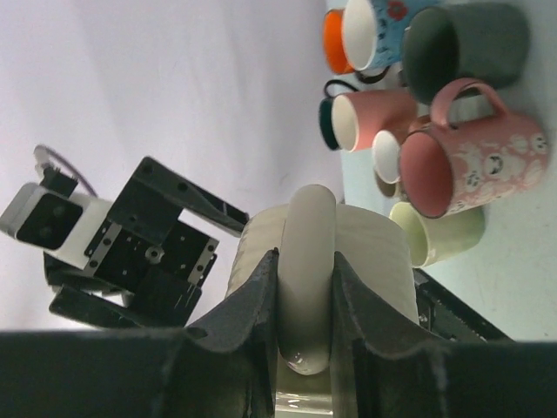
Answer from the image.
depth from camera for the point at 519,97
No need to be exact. 36 cm
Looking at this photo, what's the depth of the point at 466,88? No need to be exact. 31 cm
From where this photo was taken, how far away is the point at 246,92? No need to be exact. 80 cm
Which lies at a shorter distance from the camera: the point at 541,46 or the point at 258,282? the point at 258,282
